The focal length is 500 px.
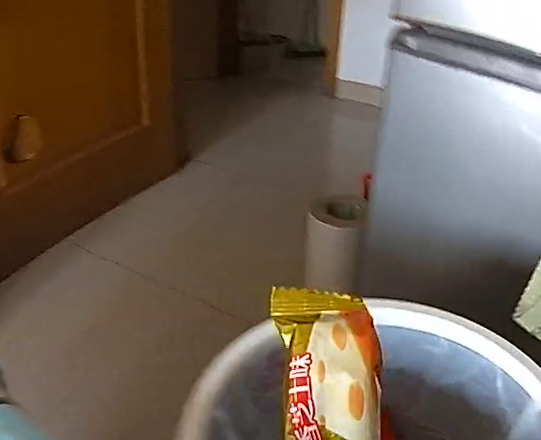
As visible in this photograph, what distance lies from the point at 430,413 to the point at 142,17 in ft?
4.318

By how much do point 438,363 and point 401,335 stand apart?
0.115ft

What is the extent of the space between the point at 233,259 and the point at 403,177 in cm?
69.5

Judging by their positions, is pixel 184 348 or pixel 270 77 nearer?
pixel 184 348

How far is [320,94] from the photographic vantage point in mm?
2580

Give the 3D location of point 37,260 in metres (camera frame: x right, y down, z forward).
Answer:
(-0.630, 0.075, 1.256)

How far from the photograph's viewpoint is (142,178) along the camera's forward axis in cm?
152.5

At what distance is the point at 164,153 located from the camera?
1572 millimetres

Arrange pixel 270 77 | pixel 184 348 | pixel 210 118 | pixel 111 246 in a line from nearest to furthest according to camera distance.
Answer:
pixel 184 348
pixel 111 246
pixel 210 118
pixel 270 77

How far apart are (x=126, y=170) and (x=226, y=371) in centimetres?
126.0

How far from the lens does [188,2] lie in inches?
101.18

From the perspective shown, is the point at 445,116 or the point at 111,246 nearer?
the point at 445,116

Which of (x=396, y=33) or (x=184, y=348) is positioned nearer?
(x=396, y=33)

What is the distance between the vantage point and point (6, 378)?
35.21 inches

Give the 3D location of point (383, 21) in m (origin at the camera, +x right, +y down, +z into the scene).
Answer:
(0.490, -0.958, 2.204)

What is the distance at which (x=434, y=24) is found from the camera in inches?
20.15

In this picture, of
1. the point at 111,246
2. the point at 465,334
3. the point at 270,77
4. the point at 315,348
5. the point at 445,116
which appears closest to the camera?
the point at 315,348

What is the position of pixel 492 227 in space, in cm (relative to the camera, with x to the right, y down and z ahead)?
(25.7, 0.0, 55.1)

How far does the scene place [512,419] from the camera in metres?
0.292

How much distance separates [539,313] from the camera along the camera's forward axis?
0.445 ft

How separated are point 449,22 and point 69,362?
0.889 m

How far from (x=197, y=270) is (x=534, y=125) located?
87.4cm

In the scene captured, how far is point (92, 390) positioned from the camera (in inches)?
34.31
